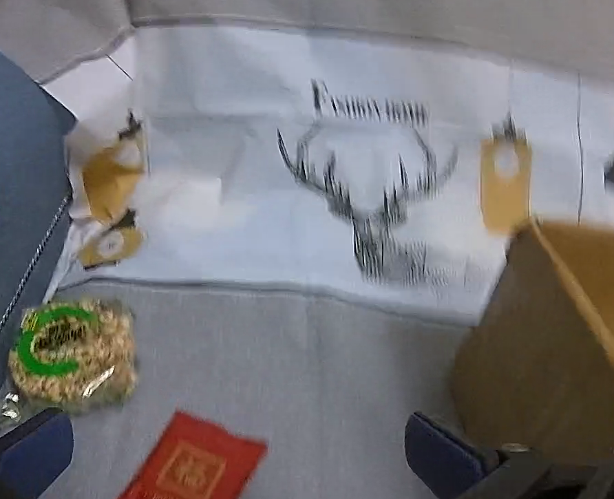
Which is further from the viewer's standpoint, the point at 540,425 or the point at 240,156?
the point at 240,156

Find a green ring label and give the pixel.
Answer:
[71, 358]

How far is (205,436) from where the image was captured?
261 millimetres

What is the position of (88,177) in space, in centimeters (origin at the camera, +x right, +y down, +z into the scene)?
(-18.7, -6.5, 41.3)

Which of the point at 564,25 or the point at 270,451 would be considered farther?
the point at 564,25

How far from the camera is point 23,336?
0.28 m

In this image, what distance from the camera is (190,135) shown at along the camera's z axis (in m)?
0.47

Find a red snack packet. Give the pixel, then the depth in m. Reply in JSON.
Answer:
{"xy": [188, 482], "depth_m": 0.234}

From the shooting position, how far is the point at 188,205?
17.60 inches

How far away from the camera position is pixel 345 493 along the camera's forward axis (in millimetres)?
248

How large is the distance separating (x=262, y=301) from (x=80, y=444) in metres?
0.16

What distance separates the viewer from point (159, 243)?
1.273 feet

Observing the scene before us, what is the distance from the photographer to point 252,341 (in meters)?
0.33

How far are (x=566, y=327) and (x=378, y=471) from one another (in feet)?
0.42

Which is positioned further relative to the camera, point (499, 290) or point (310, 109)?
point (310, 109)

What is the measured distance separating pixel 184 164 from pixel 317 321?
21.9 centimetres

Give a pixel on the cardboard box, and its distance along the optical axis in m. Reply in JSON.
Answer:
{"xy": [601, 327], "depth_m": 0.193}

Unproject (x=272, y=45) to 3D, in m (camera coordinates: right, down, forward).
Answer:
(-0.028, -0.191, 0.452)

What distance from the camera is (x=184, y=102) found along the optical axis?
0.45 meters

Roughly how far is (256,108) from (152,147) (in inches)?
4.07
